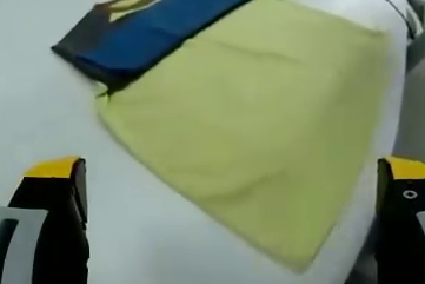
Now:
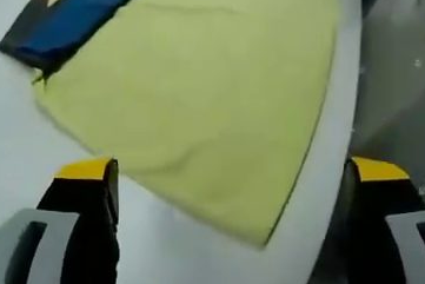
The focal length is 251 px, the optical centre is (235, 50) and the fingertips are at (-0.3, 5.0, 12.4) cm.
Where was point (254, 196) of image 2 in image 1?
[300, 229]
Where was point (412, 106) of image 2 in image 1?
out of view
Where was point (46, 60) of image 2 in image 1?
[111, 77]
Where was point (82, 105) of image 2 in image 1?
[148, 128]
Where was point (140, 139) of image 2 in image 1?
[203, 168]
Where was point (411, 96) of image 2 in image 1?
out of view
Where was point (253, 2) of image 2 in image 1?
[312, 54]
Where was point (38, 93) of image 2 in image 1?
[101, 107]
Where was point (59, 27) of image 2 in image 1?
[124, 46]
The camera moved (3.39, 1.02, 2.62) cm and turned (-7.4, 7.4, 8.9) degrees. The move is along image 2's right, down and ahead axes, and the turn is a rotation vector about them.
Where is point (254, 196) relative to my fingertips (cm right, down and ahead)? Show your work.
In image 1: (300, 229)
Lens distortion: too large to triangulate
Depth by eye ≈ 14.3 cm
Right of the camera ≈ 1.2 cm
Down from the camera ≈ 9.5 cm
From the fingertips = (right, down, depth) − fingertips = (1.2, 9.5, 14.3) − (-0.3, 5.0, 12.4) = (1.5, 4.5, 1.9) cm
Between the fingers? no
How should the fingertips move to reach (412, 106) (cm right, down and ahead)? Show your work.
In image 1: out of view, so can't triangulate
Depth by eye ≈ 15.5 cm
Right of the camera ≈ 13.7 cm
Down from the camera ≈ 4.3 cm
From the fingertips = (right, down, depth) − fingertips = (13.7, 4.3, 15.5) − (-0.3, 5.0, 12.4) = (14.0, -0.7, 3.1) cm
Between the fingers? no
